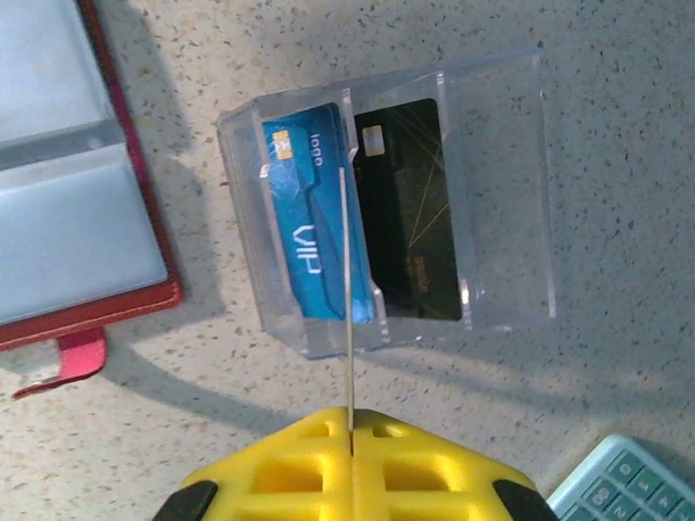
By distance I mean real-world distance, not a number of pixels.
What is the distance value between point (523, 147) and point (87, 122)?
0.201 meters

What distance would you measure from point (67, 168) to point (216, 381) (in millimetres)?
118

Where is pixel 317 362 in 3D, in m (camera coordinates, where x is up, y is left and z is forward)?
(-0.053, 0.015, 0.230)

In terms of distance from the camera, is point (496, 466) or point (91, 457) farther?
point (91, 457)

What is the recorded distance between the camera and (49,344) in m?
0.205

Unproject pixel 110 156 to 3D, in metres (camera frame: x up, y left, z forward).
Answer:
(0.044, 0.100, 0.186)

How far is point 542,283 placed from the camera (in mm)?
243

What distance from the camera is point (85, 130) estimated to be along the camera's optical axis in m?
0.182

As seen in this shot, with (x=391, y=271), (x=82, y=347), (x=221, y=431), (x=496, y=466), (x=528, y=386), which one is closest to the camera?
(x=496, y=466)

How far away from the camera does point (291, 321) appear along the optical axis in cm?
22.0

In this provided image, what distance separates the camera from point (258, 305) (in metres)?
0.217

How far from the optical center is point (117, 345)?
0.692ft

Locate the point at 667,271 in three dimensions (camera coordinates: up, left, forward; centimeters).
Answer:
(-0.6, -18.5, 25.5)

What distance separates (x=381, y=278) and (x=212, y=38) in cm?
12.6

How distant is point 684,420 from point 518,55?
250 millimetres

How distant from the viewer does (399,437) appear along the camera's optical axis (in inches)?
2.97

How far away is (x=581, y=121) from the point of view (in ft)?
0.748

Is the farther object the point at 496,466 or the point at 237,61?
the point at 237,61

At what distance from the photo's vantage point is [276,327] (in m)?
0.221

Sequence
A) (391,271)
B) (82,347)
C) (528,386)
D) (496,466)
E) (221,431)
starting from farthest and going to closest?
1. (528,386)
2. (221,431)
3. (82,347)
4. (391,271)
5. (496,466)

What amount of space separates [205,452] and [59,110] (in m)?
0.174

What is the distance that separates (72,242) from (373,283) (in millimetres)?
131

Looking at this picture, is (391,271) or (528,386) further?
(528,386)
